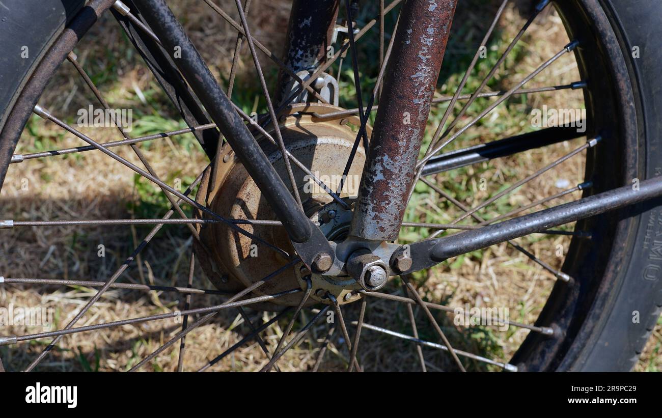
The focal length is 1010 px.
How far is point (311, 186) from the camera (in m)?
0.766
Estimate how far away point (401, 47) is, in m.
0.671
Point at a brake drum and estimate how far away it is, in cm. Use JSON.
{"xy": [249, 202], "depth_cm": 75.9}
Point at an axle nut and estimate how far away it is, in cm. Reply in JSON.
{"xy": [367, 269], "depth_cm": 70.2}
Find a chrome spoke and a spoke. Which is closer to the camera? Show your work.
Chrome spoke: at (151, 177), depth: about 72.4 cm
Spoke: at (461, 97), depth: about 83.0 cm
Depths: 72.4 < 83.0
Closer to the camera: chrome spoke
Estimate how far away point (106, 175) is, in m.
1.052
